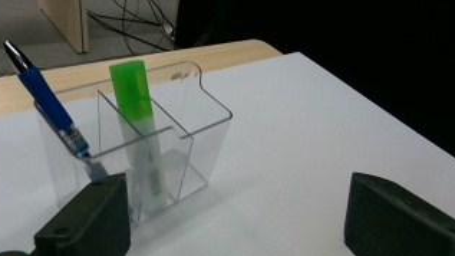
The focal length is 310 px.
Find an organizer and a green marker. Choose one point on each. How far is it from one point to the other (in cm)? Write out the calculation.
Organizer: at (172, 153), depth ~ 21.9 cm
Green marker: at (128, 72), depth ~ 21.0 cm
Offset across the image ~ 6.1 cm
Depth offset = 21.9 - 21.0 = 0.9 cm
Distance = sqrt(offset across the image**2 + depth offset**2) = sqrt(6.1**2 + 0.9**2) = 6.2 cm
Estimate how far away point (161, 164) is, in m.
0.220
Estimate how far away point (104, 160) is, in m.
0.175
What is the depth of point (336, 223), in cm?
31.1
